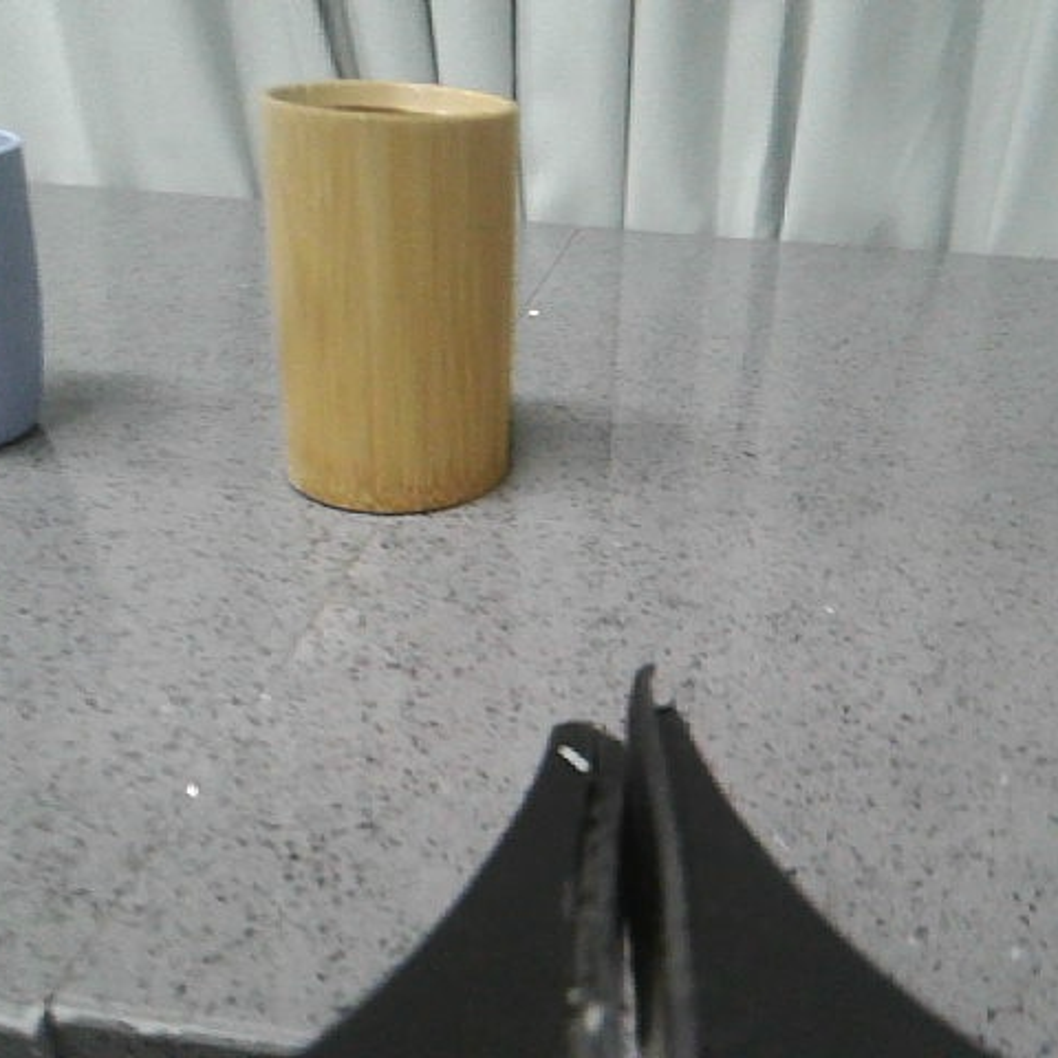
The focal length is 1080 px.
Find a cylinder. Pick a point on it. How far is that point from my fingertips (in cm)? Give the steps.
Where the fingertips would meet: pixel (627, 801), depth: about 11.7 cm
Cylinder: pixel (393, 177), depth: about 31.9 cm
Ahead = object depth - fingertip depth = 31.9 - 11.7 = 20.2 cm
Right of the fingertips: about -6.3 cm
Down from the fingertips: about -12.7 cm
Straight-line distance = sqrt(ahead^2 + right^2 + down^2) = sqrt(20.2^2 + (-6.3)^2 + (-12.7)^2) = 24.7 cm
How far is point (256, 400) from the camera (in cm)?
45.6
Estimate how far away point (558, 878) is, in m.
0.082
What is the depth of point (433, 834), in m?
0.240
